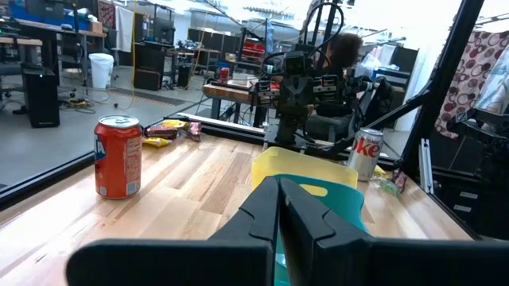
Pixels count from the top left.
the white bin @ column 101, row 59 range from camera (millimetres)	4617
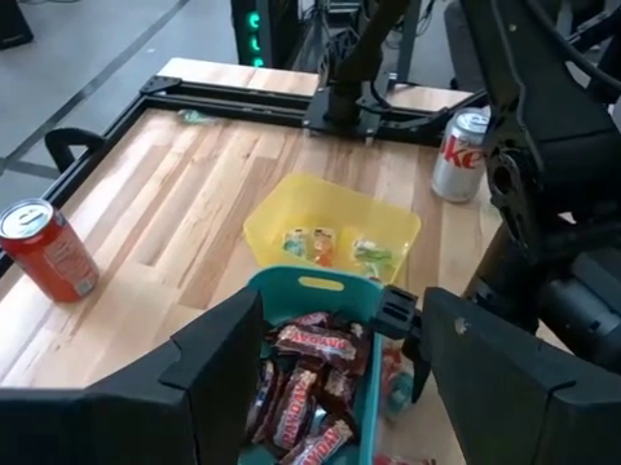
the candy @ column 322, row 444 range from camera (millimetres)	371
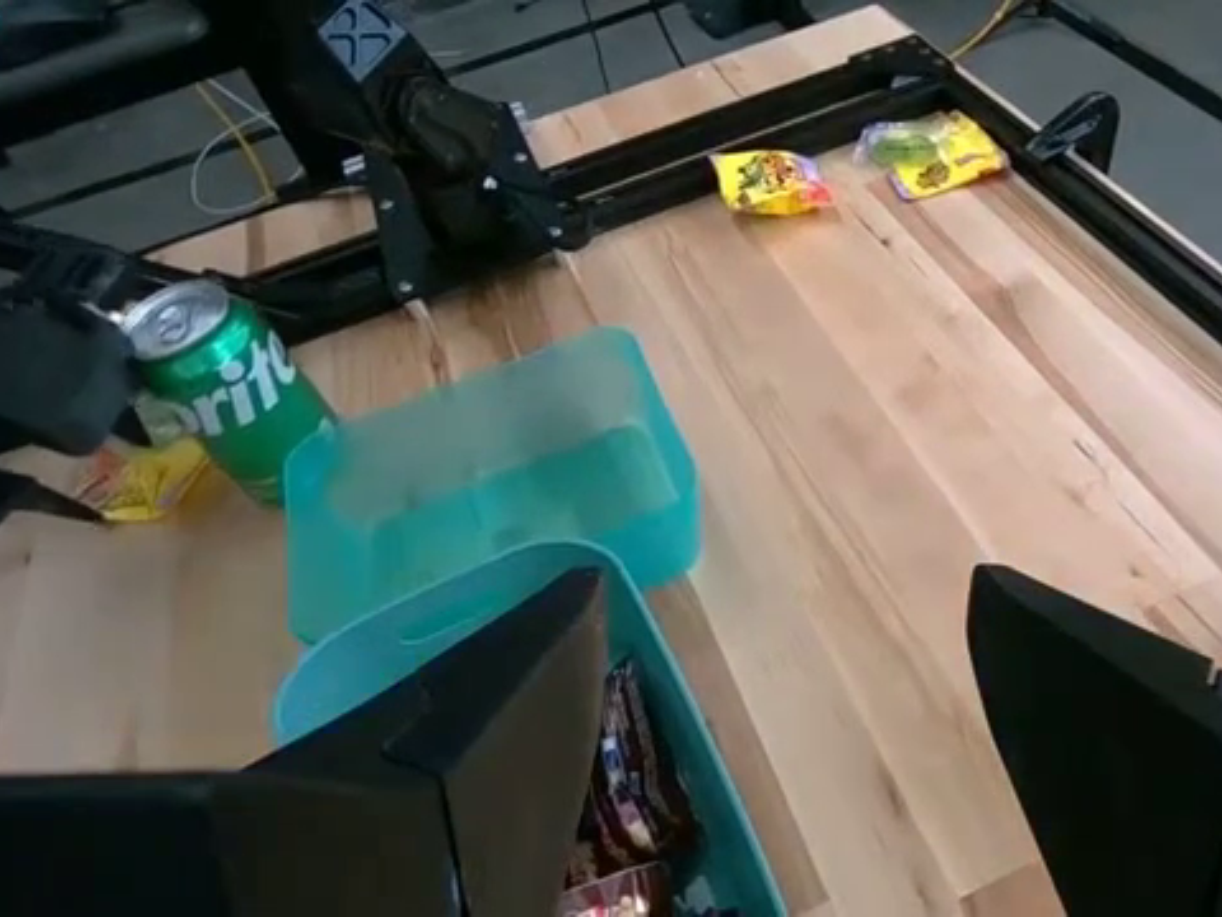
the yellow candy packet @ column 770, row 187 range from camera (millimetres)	572
